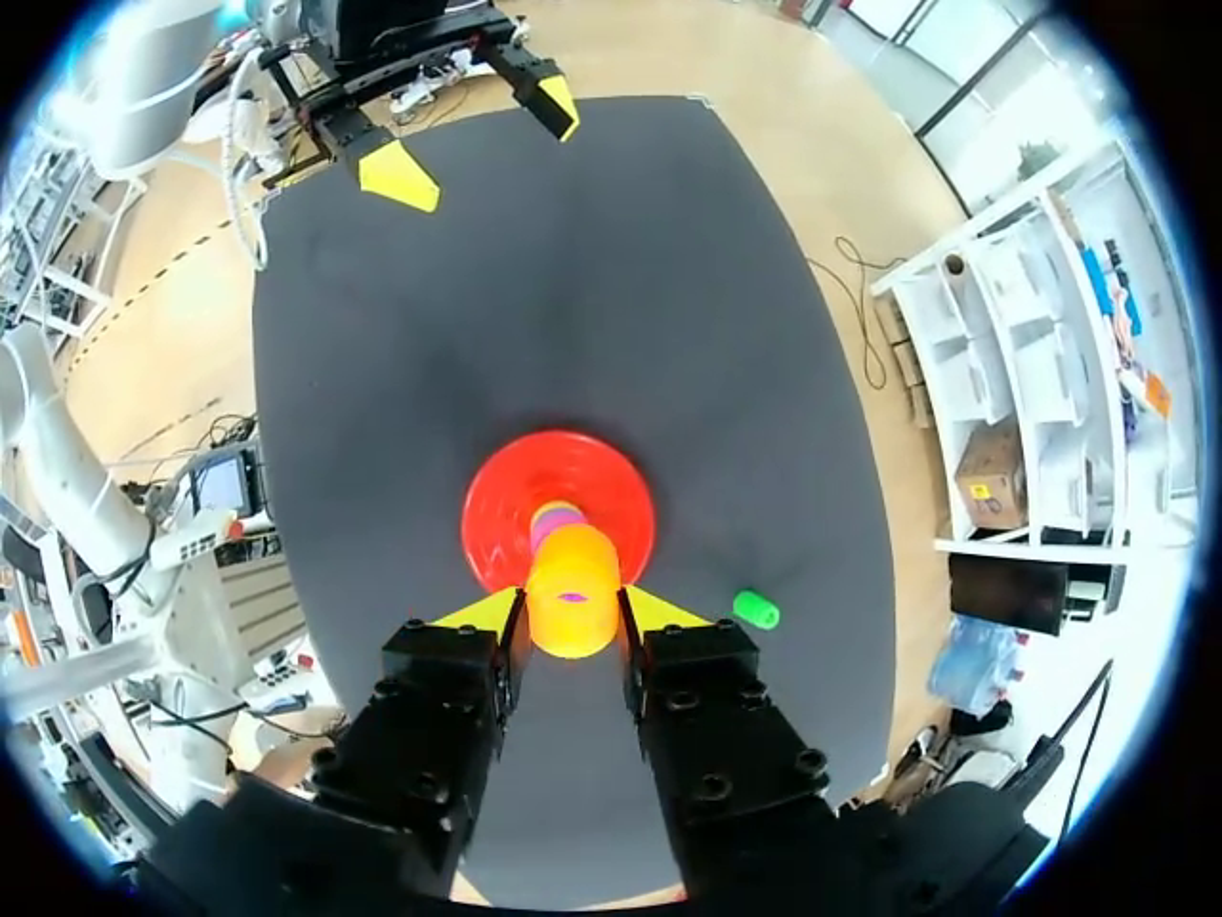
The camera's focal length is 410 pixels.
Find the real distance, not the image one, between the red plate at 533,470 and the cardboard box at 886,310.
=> 1596 millimetres.
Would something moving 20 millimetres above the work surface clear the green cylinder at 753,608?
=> Nope.
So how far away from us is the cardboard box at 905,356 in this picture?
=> 1172 millimetres.
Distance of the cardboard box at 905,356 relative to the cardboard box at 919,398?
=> 170 millimetres.
